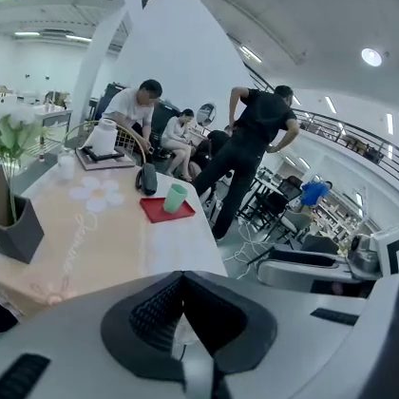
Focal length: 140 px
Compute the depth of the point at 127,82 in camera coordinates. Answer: I'd say 2.082 m.
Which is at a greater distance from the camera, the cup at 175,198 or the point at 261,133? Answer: The point at 261,133 is further.
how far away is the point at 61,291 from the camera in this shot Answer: It's 0.154 m away.
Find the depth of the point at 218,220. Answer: Roughly 1.497 m from the viewpoint.
